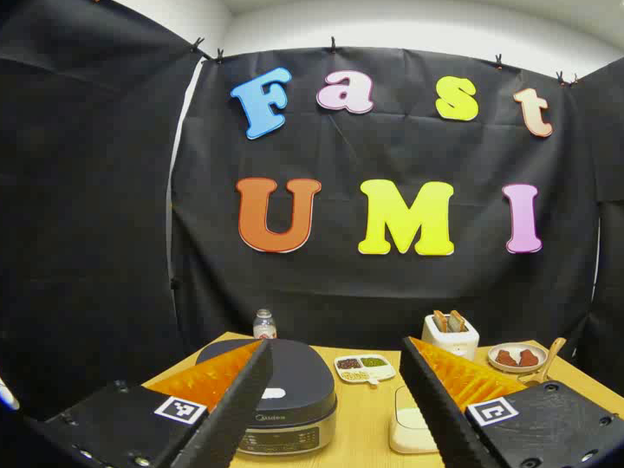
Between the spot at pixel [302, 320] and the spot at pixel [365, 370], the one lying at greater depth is the spot at pixel [302, 320].
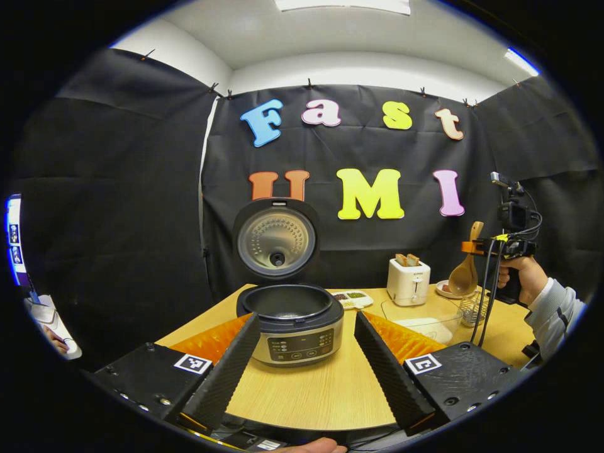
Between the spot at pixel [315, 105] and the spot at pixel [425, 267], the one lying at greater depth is the spot at pixel [315, 105].
